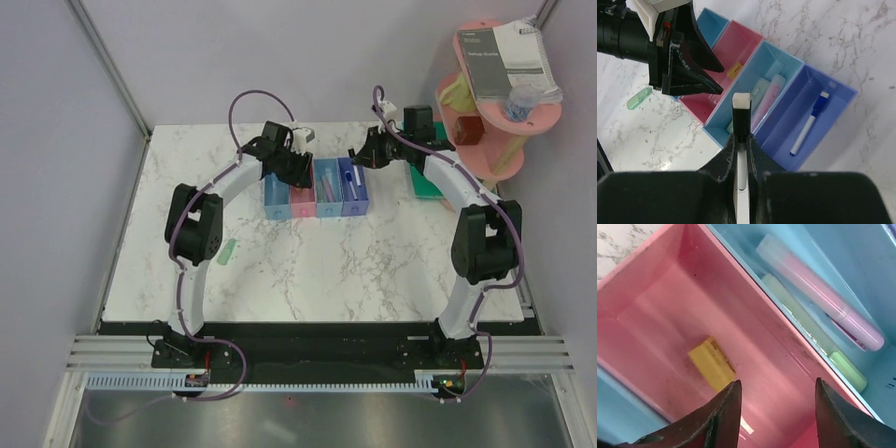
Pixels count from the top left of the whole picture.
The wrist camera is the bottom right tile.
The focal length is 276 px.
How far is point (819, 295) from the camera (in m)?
0.190
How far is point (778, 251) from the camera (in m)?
0.179
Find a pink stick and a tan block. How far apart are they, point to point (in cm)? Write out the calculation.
Pink stick: at (822, 292), depth ≈ 19.0 cm
Tan block: at (712, 363), depth ≈ 17.7 cm
Gap across the image ≈ 8.8 cm
Depth gap = 19.0 - 17.7 = 1.3 cm
Straight-line distance = √(gap across the image² + depth gap²) = √(8.8² + 1.3²) = 8.9 cm
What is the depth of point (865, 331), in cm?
20.2
